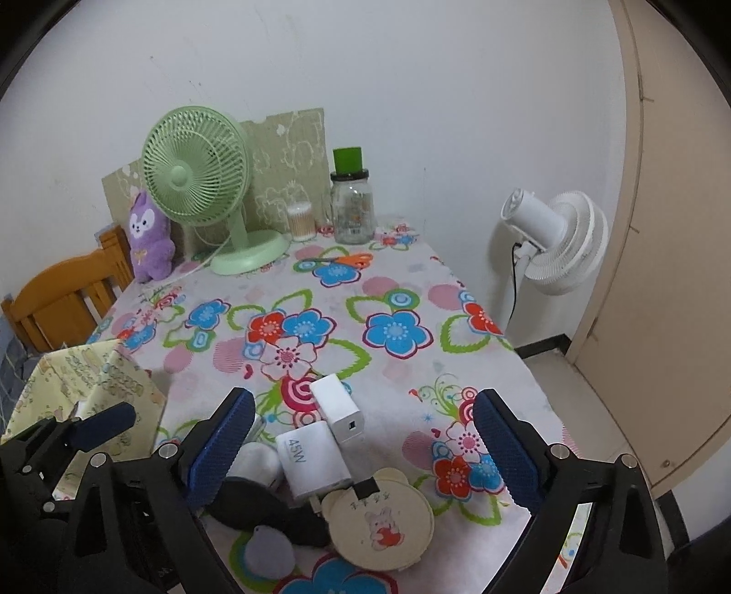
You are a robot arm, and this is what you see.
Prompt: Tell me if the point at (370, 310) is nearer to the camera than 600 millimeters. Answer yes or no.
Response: yes

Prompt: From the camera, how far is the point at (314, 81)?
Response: 438 millimeters

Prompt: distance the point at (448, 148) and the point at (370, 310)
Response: 488 millimeters

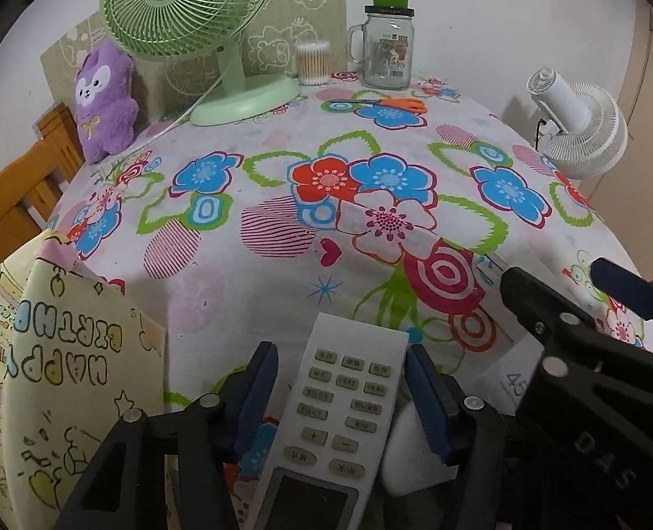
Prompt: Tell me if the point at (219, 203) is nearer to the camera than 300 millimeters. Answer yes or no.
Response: yes

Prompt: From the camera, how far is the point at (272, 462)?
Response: 86 millimeters

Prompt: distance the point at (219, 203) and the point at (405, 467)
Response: 214 millimeters

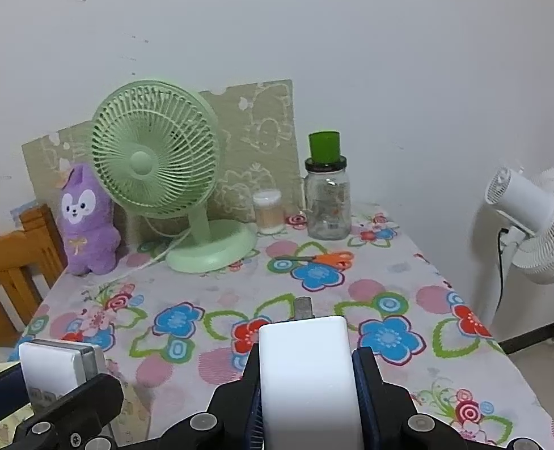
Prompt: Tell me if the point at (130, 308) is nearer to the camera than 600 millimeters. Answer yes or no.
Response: yes

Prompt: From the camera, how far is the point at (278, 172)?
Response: 710 millimeters

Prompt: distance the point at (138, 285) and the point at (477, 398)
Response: 534 millimeters

